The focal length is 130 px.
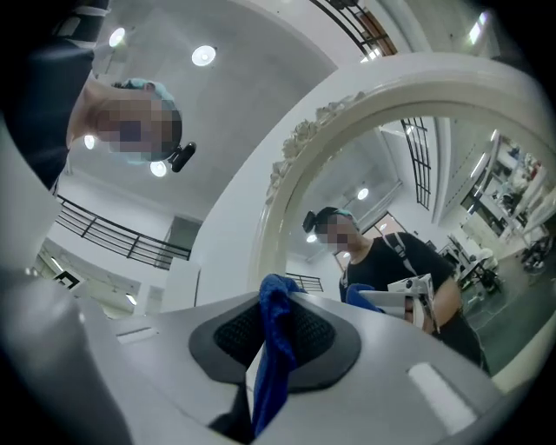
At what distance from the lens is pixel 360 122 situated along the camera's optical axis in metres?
0.19

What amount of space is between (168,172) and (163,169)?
17.2 cm

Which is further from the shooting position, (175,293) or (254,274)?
(175,293)

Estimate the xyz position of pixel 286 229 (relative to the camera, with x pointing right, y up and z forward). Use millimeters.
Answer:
(19, -8, 287)

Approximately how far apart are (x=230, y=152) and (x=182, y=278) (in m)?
3.53

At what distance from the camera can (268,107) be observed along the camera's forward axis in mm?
2744

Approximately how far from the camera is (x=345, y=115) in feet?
0.63

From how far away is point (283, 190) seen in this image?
279 millimetres

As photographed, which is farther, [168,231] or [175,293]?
[168,231]

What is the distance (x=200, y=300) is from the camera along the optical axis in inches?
30.73

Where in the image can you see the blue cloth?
(276,348)

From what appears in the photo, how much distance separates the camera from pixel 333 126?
0.22 m

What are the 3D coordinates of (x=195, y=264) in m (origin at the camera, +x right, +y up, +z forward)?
(-0.762, -0.353, 1.076)

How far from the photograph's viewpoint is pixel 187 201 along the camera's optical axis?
12.409 feet

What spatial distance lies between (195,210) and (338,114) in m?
4.86

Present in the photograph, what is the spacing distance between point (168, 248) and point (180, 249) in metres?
0.33

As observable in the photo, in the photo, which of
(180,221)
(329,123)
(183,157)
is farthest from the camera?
(180,221)

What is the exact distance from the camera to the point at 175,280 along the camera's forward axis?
880 mm
